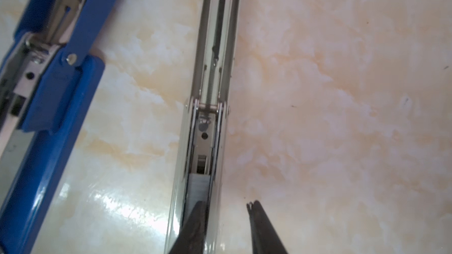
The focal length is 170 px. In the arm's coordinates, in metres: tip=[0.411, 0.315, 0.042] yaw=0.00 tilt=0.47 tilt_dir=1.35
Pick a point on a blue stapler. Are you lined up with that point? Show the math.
Blue stapler: at (40, 95)
Spot straight below the gripper: (220, 186)
Error right in the picture ~ -0.095 m
Error up in the picture ~ 0.060 m
Picture right, in the arm's axes = (cos(yaw), sin(yaw)) = (cos(0.00), sin(0.00)) = (1.000, 0.000)
Picture up, in the arm's axes = (-sin(yaw), cos(yaw)) = (0.000, 1.000)
Move = error right * picture right + error up * picture up = -0.095 * (1.000, 0.000) + 0.060 * (0.000, 1.000) = (-0.095, 0.060) m
Target = tip + move = (0.411, 0.315) + (-0.095, 0.060) = (0.316, 0.375) m
Length of the move = sqrt((-0.095)**2 + 0.060**2) = 0.112 m
Lined up (within 0.02 m)? 0.112 >= 0.02, so no
